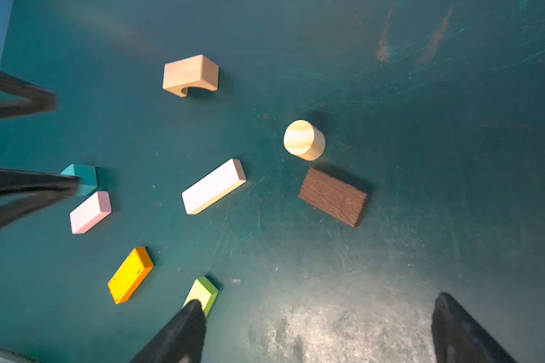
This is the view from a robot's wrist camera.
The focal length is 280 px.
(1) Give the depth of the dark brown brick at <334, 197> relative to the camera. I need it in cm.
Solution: Close to 24.6 cm.
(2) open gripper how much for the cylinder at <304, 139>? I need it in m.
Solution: I'd put it at 0.029 m.
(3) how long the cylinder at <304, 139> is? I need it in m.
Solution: My estimate is 0.041 m.
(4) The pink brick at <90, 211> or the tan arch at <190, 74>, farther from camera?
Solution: The pink brick is more distant.
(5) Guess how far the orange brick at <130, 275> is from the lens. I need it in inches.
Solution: Maybe 12.8 in.
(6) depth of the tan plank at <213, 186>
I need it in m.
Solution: 0.303 m or so.
